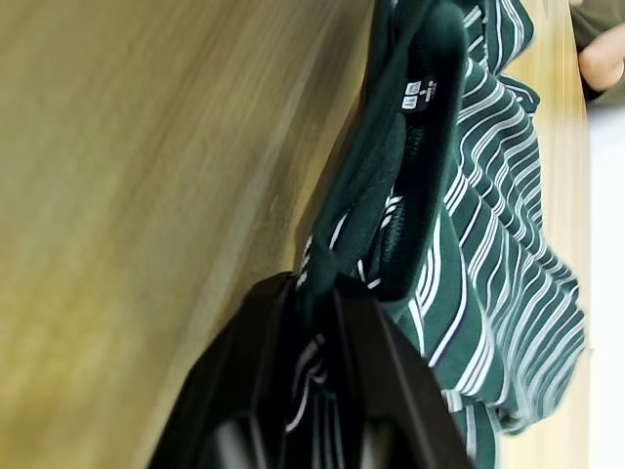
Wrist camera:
Camera-to-point at column 333, row 52 range? -> Roughly 5.1 inches
How far off is the point at column 395, row 167 from whoever took this picture? -> Roughly 4.6 inches
What distance is the point at column 226, row 134 from the camera at? -> Roughly 3.8 inches
Quick one: depth of the point at column 81, row 302? -> Roughly 2.9 inches
Which one is less deep in the scene, the point at column 309, row 143 or the point at column 119, row 269? -> The point at column 119, row 269
depth from camera for the point at column 484, row 189 -> Roughly 7.6 inches
